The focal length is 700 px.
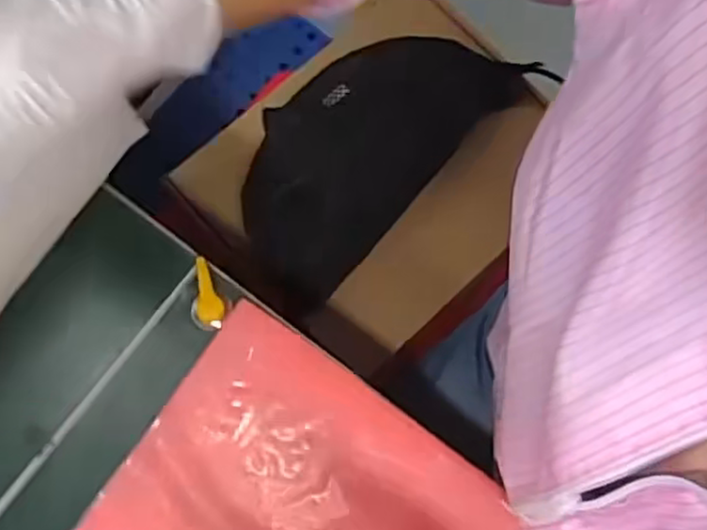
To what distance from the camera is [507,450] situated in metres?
0.34

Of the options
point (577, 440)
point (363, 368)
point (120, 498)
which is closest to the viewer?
point (577, 440)

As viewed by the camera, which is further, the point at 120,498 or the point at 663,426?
the point at 120,498

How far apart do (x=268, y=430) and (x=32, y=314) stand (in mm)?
190

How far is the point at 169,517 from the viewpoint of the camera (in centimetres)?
38.8

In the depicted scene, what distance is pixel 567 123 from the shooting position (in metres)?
0.27

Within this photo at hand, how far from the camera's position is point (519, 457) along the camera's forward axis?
324 millimetres

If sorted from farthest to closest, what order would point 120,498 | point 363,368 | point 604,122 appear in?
point 363,368 → point 120,498 → point 604,122

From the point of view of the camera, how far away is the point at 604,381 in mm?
270

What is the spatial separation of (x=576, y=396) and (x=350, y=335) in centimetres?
34.9

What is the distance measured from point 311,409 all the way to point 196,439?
68 mm

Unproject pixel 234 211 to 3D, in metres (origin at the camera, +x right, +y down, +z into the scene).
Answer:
(-0.108, -0.048, 0.629)

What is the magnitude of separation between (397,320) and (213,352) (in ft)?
0.77

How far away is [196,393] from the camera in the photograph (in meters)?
0.40

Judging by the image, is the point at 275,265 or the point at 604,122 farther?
the point at 275,265

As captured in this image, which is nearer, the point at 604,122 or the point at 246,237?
the point at 604,122

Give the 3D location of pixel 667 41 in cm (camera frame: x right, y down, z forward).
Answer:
(9.7, -6.9, 21.5)

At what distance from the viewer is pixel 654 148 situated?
8.90 inches

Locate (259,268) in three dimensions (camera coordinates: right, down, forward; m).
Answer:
(-0.083, 0.003, 0.620)

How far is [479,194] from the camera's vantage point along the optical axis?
62.9 centimetres

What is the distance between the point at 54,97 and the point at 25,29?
0.081ft

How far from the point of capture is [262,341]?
411mm

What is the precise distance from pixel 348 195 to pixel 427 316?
13.3 cm
